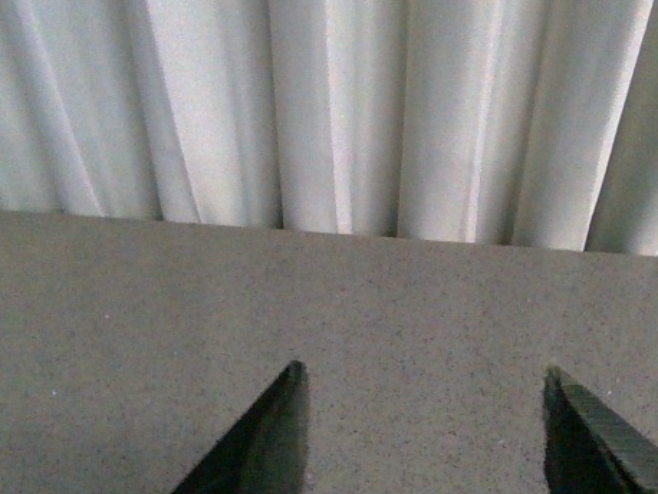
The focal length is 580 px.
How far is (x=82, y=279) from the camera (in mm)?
589

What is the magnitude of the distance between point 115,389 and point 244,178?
0.290 metres

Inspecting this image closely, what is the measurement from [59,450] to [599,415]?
411mm

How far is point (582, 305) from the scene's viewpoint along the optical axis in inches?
21.21

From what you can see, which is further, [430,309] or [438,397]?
[430,309]

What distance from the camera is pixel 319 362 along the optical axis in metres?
0.474

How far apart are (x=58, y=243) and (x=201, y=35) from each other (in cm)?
28.4

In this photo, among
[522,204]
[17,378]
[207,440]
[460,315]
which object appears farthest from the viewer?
[522,204]

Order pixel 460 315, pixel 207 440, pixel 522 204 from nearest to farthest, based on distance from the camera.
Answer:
1. pixel 207 440
2. pixel 460 315
3. pixel 522 204

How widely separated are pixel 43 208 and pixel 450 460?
0.581 meters

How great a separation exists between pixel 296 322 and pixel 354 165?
19.8 centimetres

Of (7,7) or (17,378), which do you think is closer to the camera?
(17,378)

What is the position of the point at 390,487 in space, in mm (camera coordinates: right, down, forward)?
(40, 157, 367)

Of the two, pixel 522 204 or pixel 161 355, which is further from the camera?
pixel 522 204

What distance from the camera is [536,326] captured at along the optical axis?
51.1 centimetres

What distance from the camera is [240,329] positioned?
0.515 m

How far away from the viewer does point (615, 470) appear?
0.227 feet

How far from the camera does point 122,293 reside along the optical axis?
567 mm

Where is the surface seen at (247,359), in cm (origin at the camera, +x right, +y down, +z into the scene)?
(-6.7, 9.4, 48.0)

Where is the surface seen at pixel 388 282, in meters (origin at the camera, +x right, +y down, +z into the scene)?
(0.061, 0.036, 0.578)

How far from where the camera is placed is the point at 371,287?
568mm

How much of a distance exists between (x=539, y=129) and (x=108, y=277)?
18.11 inches

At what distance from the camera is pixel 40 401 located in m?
0.445
